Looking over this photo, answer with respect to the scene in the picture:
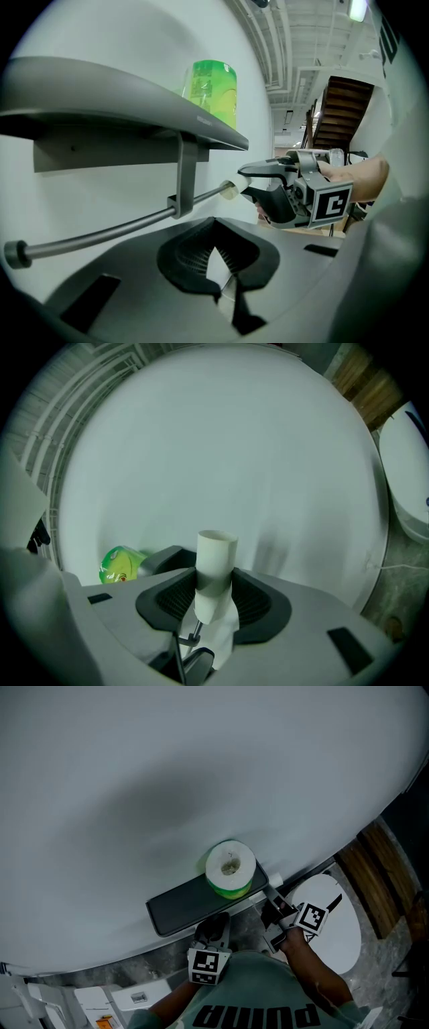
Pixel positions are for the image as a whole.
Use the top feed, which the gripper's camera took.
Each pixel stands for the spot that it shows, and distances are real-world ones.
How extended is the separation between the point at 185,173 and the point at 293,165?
0.17m

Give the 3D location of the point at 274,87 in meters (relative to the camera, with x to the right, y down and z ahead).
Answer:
(1.246, -1.694, 1.526)

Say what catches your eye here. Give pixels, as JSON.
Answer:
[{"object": "bare holder bar", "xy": [102, 233]}]

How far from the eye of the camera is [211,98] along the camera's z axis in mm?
107

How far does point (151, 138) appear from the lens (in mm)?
120

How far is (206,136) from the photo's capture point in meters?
0.08

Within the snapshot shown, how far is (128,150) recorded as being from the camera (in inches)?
3.89

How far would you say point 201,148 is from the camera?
8.45 inches

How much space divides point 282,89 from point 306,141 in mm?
2169

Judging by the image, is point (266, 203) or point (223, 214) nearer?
point (266, 203)

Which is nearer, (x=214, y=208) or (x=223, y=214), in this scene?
(x=214, y=208)

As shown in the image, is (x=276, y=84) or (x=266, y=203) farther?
(x=276, y=84)

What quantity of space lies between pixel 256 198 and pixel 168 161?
172 mm

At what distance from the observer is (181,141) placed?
73 millimetres

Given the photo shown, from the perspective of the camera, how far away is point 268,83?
4.831 feet

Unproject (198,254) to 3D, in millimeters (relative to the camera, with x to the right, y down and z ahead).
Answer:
(-14, 76, 74)

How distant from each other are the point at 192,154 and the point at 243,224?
0.257 ft

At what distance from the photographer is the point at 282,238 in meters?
0.06
